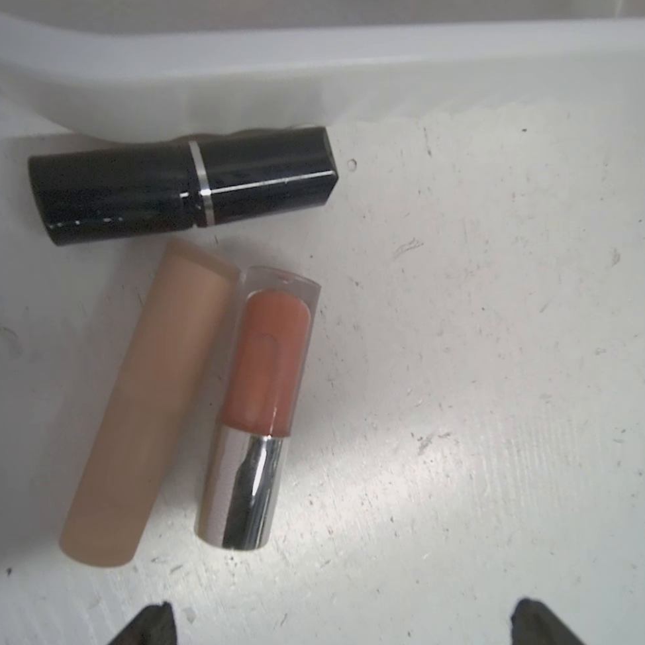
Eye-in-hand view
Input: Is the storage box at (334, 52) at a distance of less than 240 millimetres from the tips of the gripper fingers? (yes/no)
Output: Yes.
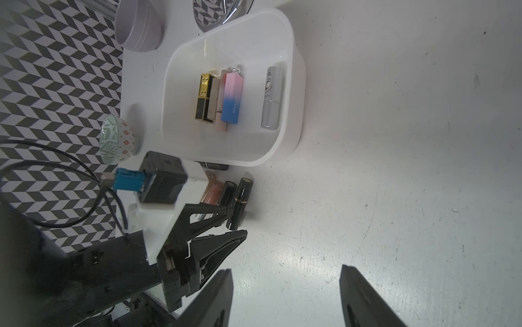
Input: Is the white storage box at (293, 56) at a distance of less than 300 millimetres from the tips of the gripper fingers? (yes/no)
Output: Yes.
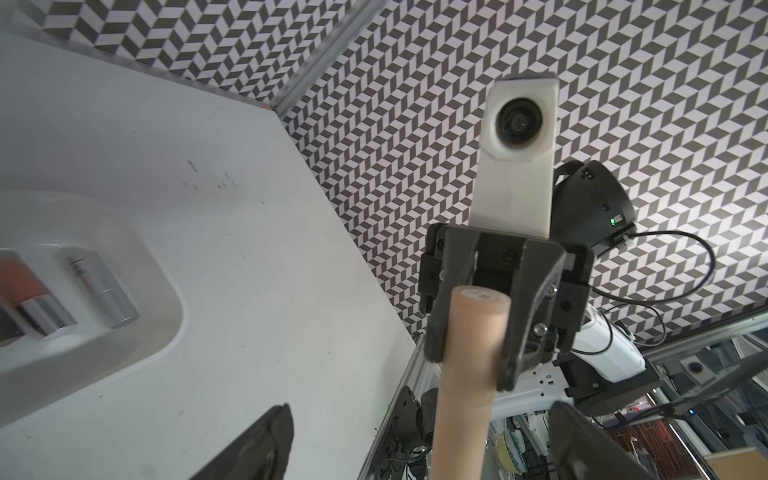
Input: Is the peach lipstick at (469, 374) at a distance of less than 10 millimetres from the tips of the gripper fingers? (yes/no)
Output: No.
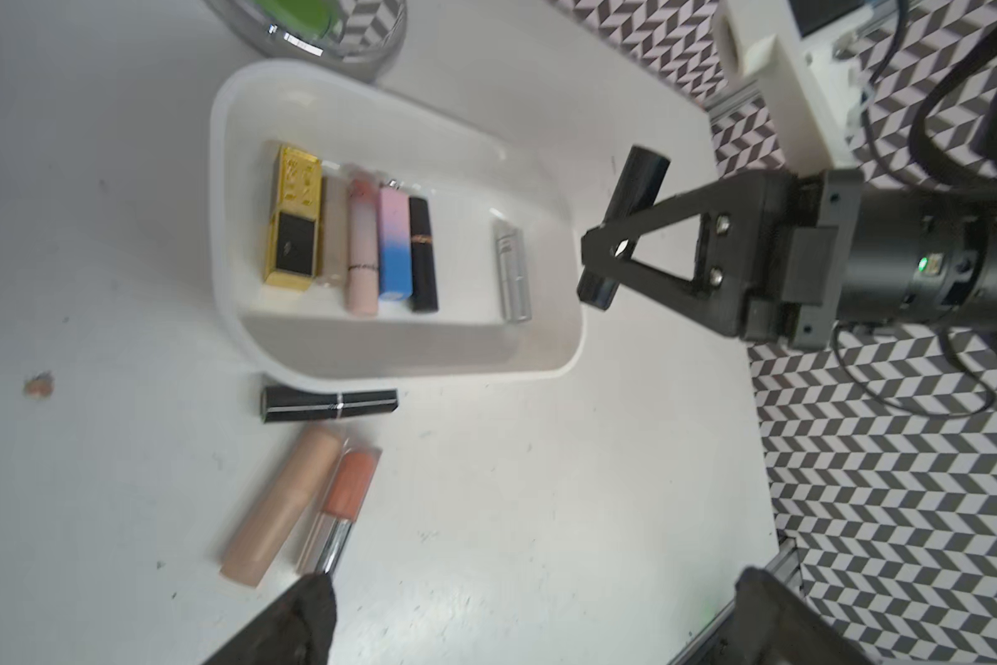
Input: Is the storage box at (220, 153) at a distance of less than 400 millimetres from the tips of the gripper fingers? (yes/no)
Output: Yes.
